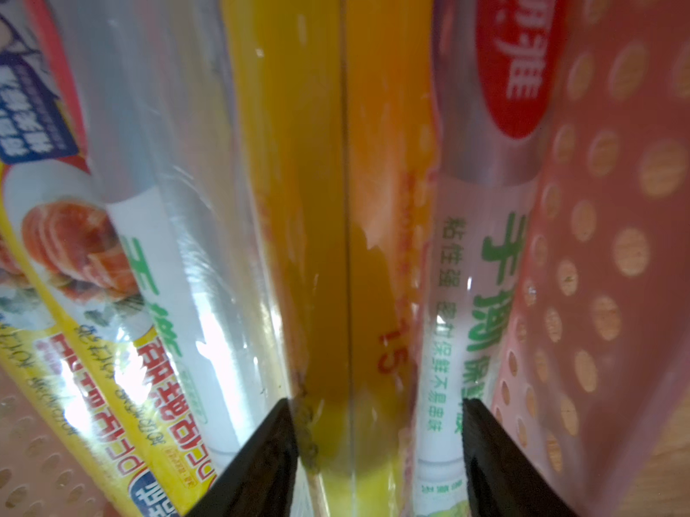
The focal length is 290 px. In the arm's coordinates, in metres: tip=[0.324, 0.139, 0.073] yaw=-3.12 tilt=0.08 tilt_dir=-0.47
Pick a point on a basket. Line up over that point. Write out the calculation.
Basket: pixel (652, 222)
Where the gripper would land: (388, 418)
Offset right in the image ≈ 0.047 m
Offset up in the image ≈ 0.069 m
Image right, in the arm's axes = (cos(yaw), sin(yaw)) = (cos(-3.12), sin(-3.12)) = (-1.000, -0.022)
Image up, in the arm's axes = (-sin(yaw), cos(yaw)) = (0.022, -1.000)
Move = offset right × image right + offset up × image up = 0.047 × (-1.000, -0.022) + 0.069 × (0.022, -1.000) = (-0.045, -0.070) m
New position = tip + move = (0.324, 0.139) + (-0.045, -0.070) = (0.279, 0.069) m
Distance to move = √((-0.045)² + (-0.070)²) = 0.083 m
Lined up before the move (within 0.02 m)? 0.083 ≥ 0.02, so no
